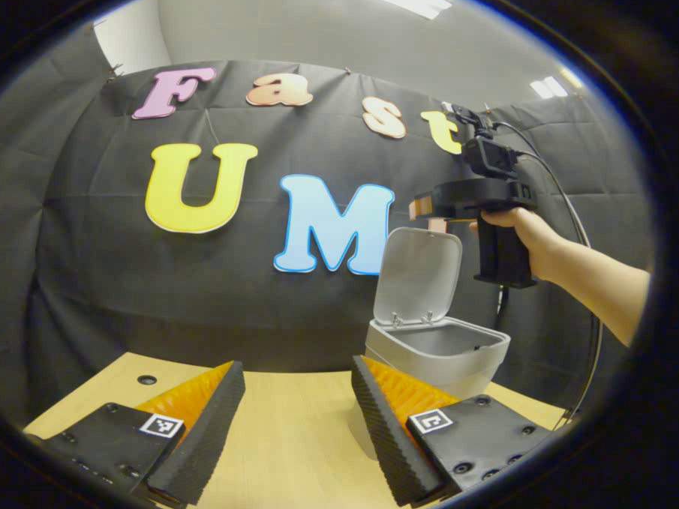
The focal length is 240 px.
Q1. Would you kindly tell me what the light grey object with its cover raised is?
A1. It is a small bin-like container with a hinged lid, shaped rather like a toilet.

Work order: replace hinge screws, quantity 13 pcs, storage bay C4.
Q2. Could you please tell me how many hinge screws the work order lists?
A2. 13 pcs

Q3. So how far away from us is the upright lid at (419, 275) in this picture? Answer in cm. Reply in plain English.
A3. Close to 49.5 cm.

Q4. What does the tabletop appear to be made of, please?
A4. It appears to be made of light-coloured wood or a wood-effect laminate.

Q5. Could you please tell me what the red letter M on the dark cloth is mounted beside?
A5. The M is blue, not red; it's beside a yellow U.

